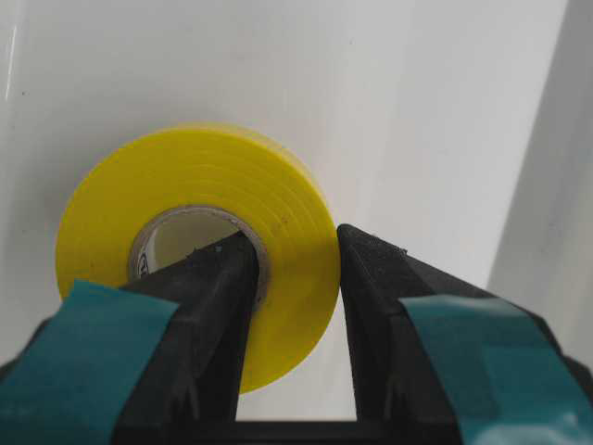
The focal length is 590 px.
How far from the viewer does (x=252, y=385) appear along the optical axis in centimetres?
15.7

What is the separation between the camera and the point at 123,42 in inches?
6.65

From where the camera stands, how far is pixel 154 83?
0.561 ft

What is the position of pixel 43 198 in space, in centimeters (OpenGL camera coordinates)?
(-7.4, 0.6, -18.0)

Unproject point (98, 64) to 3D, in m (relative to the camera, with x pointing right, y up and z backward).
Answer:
(-0.054, 0.045, -0.171)

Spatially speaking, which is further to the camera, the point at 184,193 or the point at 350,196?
the point at 350,196

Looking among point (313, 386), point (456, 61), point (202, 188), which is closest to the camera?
point (202, 188)

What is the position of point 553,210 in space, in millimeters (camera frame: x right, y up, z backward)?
(78, 2, -171)

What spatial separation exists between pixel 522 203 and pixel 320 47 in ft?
0.242

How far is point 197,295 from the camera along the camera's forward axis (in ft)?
0.314

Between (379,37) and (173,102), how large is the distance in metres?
0.062

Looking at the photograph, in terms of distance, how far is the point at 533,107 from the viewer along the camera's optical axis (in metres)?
0.166

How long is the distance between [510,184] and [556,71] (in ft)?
0.109

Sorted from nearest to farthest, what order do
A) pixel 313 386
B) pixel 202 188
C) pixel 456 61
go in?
pixel 202 188 → pixel 456 61 → pixel 313 386

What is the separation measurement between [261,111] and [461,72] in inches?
2.27

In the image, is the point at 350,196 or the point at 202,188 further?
the point at 350,196

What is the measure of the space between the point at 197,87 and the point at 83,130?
0.120ft

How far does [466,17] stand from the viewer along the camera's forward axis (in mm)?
163

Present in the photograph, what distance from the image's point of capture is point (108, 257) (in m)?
0.147

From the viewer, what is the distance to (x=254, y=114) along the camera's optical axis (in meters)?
0.171

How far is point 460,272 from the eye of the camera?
17.7 centimetres

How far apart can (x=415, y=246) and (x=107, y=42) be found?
0.354 feet

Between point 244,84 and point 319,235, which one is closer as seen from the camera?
point 319,235
